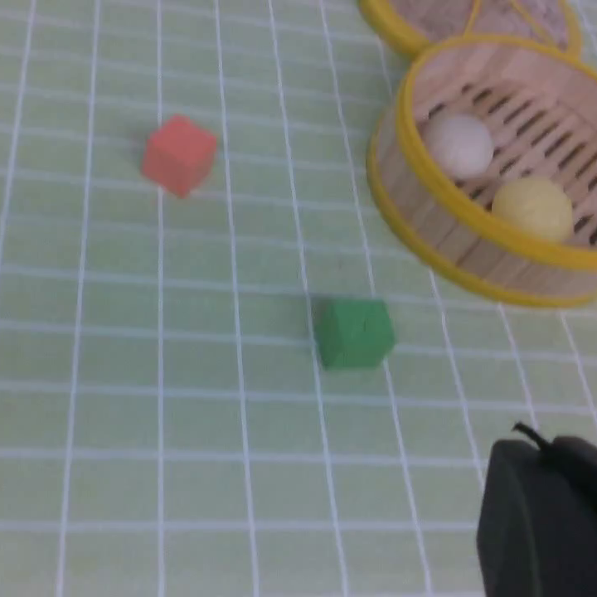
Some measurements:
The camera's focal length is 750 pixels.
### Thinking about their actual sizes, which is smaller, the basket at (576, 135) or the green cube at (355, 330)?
green cube

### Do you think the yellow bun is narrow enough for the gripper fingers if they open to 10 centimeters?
Yes.

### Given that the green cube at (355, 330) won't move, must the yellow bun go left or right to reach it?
left

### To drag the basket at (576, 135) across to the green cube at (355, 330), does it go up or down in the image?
down

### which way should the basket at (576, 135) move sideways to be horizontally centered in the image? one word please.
left

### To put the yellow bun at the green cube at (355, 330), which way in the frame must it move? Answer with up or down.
down

